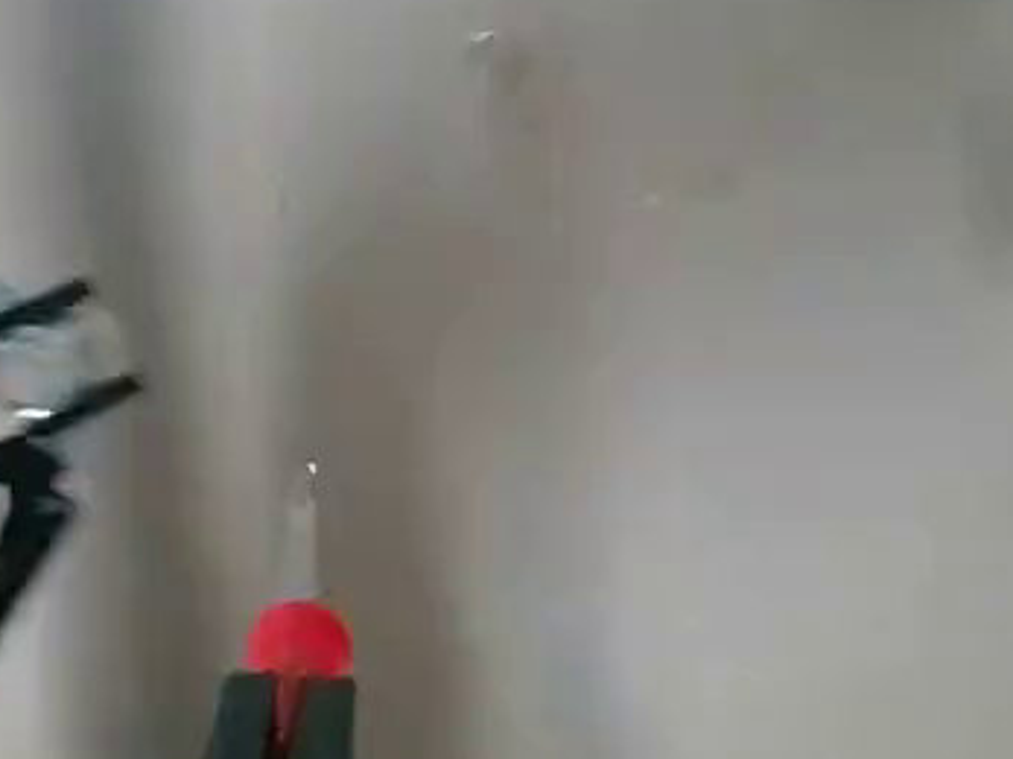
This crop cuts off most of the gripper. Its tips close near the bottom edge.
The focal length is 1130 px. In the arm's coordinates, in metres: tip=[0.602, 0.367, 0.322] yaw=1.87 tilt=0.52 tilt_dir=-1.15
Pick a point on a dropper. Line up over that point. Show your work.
Dropper: at (299, 643)
Going straight down, the gripper lands at: (750, 347)
Offset right in the image ≈ -0.004 m
Offset up in the image ≈ 0.008 m (measured in the arm's xy plane; from this camera angle, the point appears below the landing spot)
Image right, in the arm's axes = (cos(yaw), sin(yaw)) = (cos(1.87), sin(1.87)) = (-0.295, 0.956)
Image up, in the arm's axes = (-sin(yaw), cos(yaw)) = (-0.956, -0.295)
Move = offset right × image right + offset up × image up = -0.004 × (-0.295, 0.956) + 0.008 × (-0.956, -0.295) = (-0.006, -0.006) m
New position = tip + move = (0.602, 0.367) + (-0.006, -0.006) = (0.596, 0.361) m
Distance to move = √((-0.006)² + (-0.006)²) = 0.008 m
Lined up to begin with (within 0.02 m)? 0.008 < 0.02, so yes
